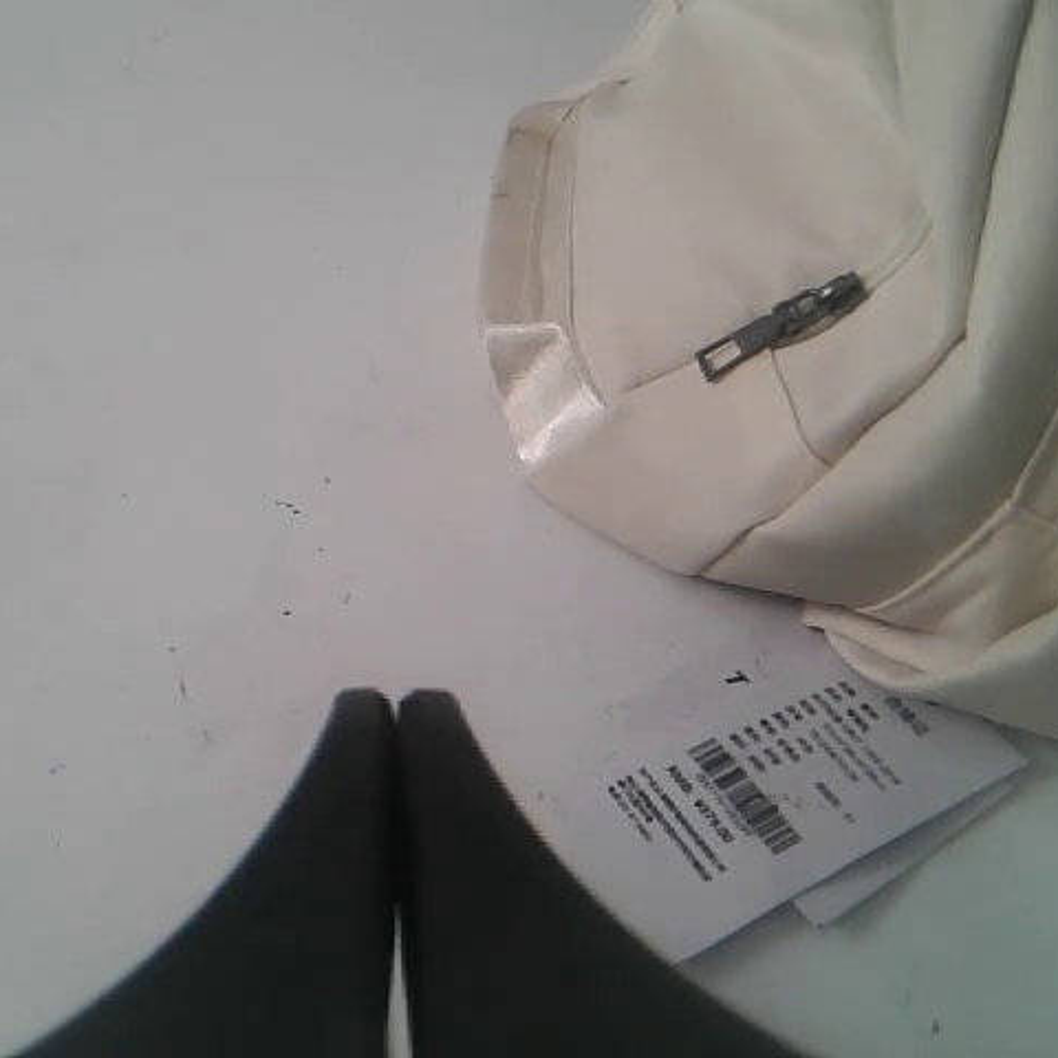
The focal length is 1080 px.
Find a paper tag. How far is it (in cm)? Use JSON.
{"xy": [763, 770], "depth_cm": 25.5}
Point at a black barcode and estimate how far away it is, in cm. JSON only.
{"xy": [719, 765], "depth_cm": 25.6}
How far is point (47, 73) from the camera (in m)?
0.531
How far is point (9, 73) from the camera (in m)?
0.530
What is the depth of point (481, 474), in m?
0.330
